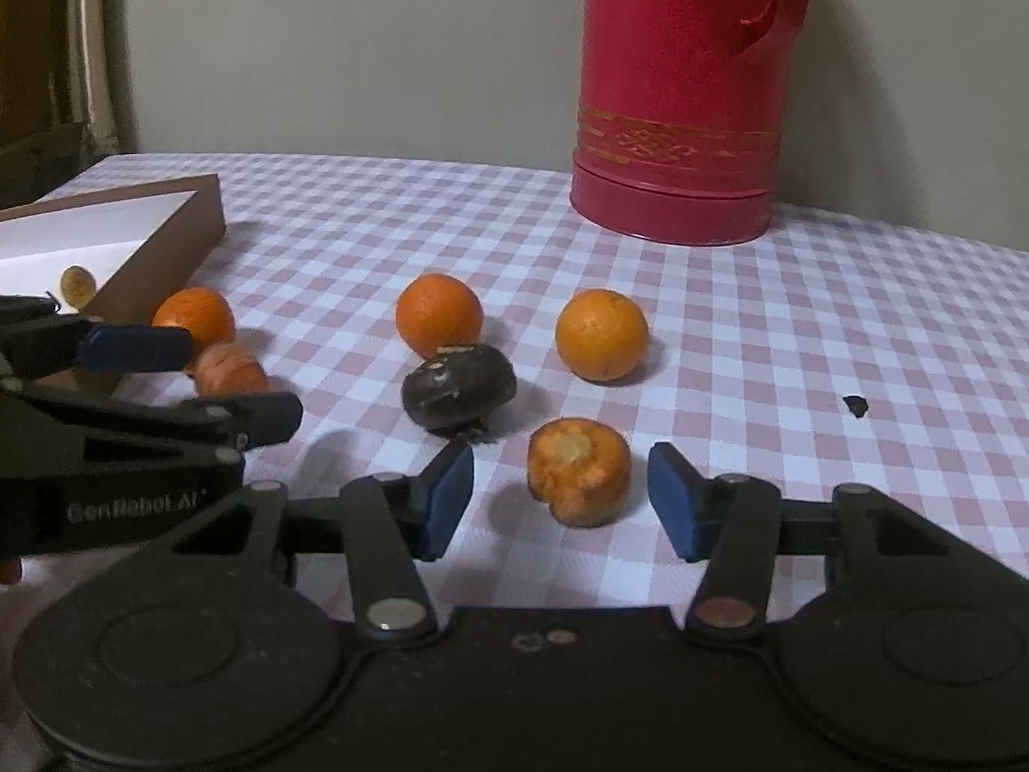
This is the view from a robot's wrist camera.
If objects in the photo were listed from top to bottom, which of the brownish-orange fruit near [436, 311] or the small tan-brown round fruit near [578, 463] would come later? the small tan-brown round fruit
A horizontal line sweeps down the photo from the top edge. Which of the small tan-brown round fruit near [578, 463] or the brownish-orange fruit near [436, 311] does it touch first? the brownish-orange fruit
